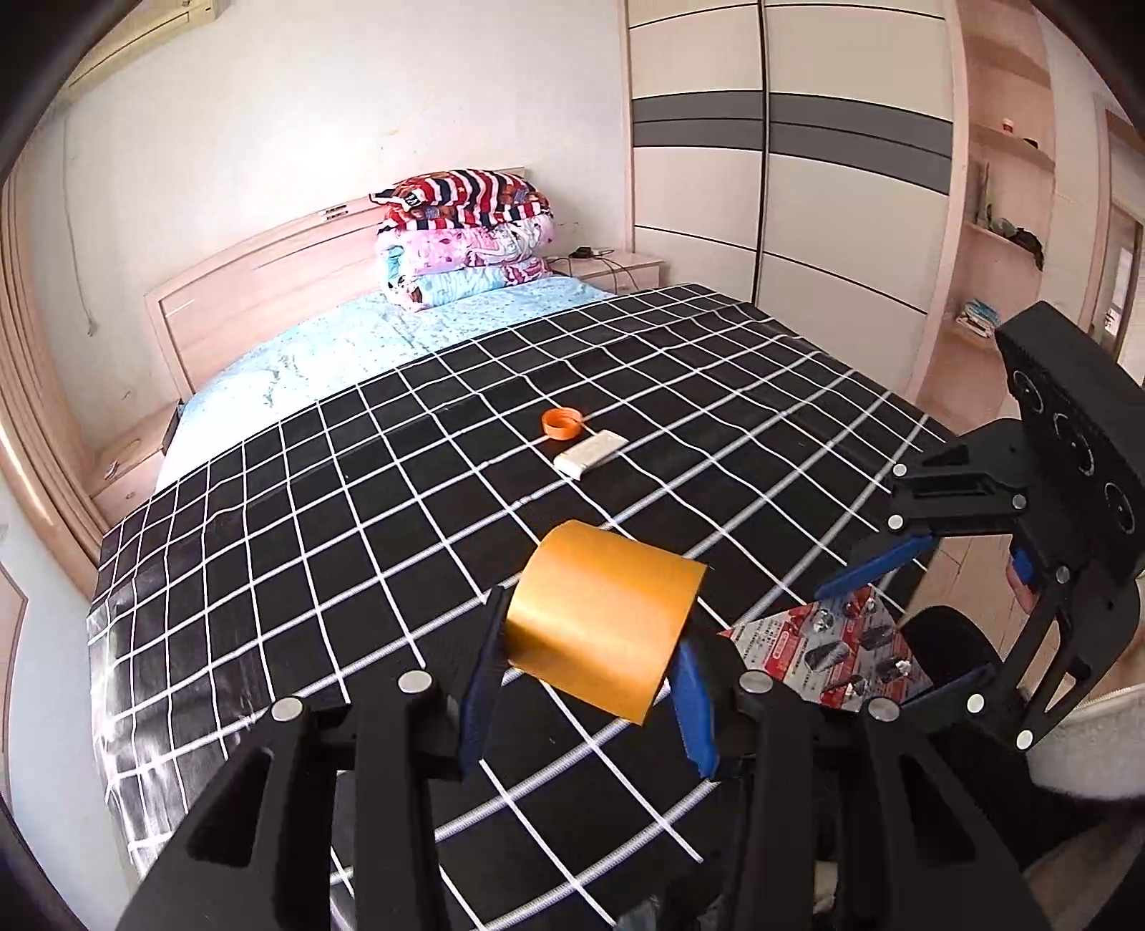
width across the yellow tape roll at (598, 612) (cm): 4
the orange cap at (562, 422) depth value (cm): 35
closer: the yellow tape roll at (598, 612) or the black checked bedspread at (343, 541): yellow tape roll
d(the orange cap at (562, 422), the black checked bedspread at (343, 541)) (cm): 19
